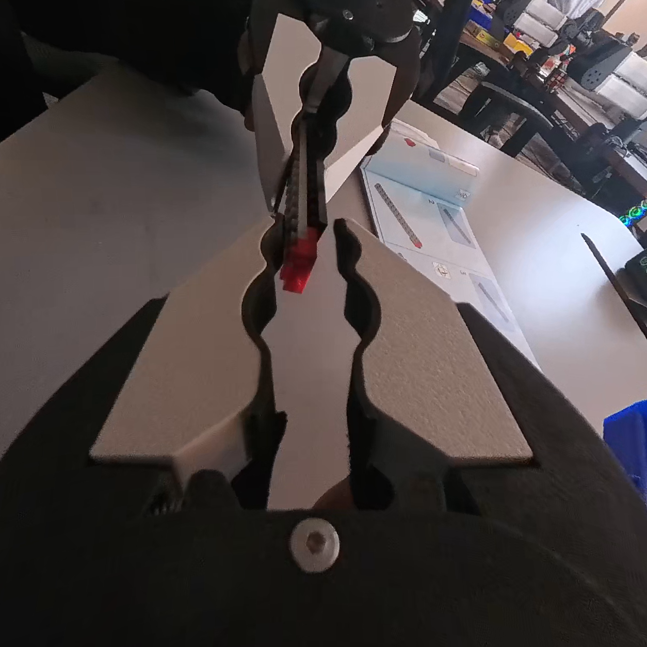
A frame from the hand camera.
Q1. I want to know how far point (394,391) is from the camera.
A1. The camera is 78 mm from point (394,391).

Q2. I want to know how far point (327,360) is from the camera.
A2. The camera is 236 mm from point (327,360).

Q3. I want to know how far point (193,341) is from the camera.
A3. The camera is 85 mm from point (193,341).

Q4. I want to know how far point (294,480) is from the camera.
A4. The camera is 191 mm from point (294,480).

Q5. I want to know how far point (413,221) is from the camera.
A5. The camera is 369 mm from point (413,221).

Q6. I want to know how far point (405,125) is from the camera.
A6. The camera is 506 mm from point (405,125).

